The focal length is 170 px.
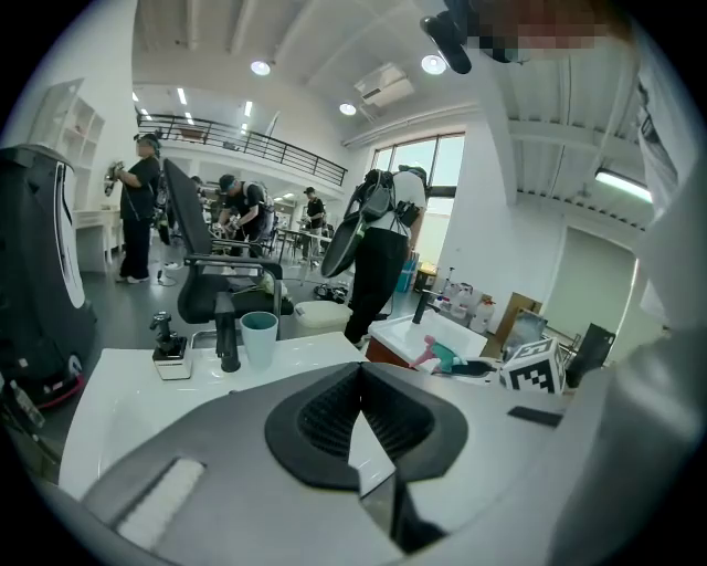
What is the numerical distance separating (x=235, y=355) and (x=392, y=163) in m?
5.98

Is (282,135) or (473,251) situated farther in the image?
(282,135)

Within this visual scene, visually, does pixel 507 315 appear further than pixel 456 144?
No

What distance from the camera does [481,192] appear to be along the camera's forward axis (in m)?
2.79

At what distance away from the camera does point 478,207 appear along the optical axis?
2.86m

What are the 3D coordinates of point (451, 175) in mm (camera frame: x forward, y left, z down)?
(3378, -2344, -2597)

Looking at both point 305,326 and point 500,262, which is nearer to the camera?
point 305,326

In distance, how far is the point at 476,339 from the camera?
77.5cm

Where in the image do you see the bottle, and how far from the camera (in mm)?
[483,317], 2421 mm

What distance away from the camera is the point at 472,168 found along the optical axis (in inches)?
111.69

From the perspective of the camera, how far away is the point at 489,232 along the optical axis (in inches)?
107.79

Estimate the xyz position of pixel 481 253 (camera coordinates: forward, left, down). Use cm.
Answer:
(289.2, -252.7, -54.6)

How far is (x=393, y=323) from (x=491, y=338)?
2.96 meters

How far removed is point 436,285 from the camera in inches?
141.89

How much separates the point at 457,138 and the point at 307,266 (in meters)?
4.86

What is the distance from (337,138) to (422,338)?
691.5 cm

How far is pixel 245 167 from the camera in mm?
3728

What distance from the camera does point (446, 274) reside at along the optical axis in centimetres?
343.9
